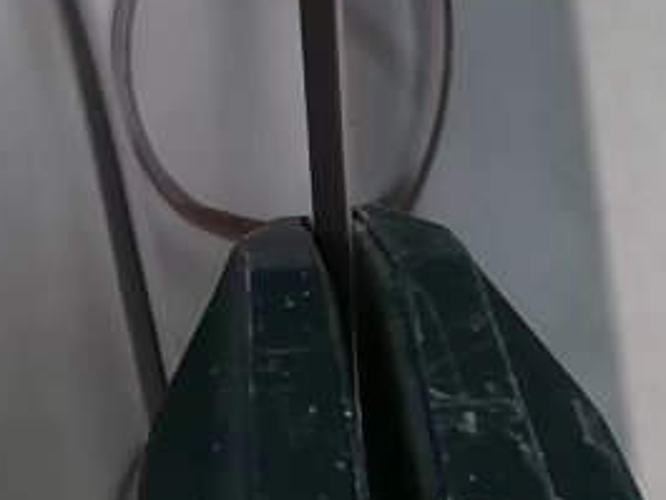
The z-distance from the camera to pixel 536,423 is 7.1 cm.
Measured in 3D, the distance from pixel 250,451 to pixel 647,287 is 7.6 cm.
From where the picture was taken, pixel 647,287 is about 12.9 cm away.
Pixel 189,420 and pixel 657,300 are 7.6 cm apart.
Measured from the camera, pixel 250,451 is 6.8 cm away.
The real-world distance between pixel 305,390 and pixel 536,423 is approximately 1.6 cm.
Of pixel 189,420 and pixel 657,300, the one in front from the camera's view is pixel 189,420.
